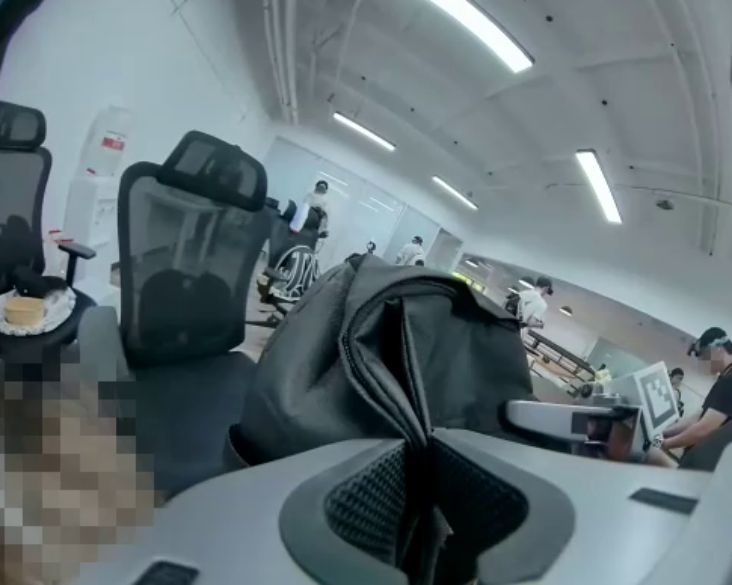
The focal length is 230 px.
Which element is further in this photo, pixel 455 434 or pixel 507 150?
pixel 507 150

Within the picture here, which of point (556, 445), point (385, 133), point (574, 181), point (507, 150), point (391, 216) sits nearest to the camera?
point (556, 445)

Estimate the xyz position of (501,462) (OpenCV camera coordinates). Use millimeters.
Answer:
(42, 55, 53)

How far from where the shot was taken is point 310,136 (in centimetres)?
451.0

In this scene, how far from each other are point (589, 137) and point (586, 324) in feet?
11.381

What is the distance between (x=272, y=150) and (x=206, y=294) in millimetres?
4995

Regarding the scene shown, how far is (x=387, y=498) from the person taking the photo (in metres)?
0.072

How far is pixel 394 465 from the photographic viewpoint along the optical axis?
0.079 m

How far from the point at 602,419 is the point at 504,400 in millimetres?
104

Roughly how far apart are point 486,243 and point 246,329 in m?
5.263

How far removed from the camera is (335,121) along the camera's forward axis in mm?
4450

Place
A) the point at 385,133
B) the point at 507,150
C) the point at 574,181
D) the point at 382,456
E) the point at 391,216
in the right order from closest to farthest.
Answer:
1. the point at 382,456
2. the point at 574,181
3. the point at 507,150
4. the point at 385,133
5. the point at 391,216

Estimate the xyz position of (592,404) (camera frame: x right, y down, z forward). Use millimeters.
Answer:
(229, 113, 145)

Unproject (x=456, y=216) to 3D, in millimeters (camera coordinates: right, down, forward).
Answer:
(2217, -1987, 5381)

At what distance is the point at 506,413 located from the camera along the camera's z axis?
0.161 meters

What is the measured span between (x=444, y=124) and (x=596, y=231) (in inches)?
131.29

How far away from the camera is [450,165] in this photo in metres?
4.648

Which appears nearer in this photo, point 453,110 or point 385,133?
point 453,110

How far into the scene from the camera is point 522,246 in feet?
13.415

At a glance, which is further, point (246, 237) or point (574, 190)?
point (574, 190)

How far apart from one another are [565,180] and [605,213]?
140.6 centimetres

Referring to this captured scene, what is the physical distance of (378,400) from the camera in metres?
0.096

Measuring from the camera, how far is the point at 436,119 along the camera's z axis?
3.555 metres
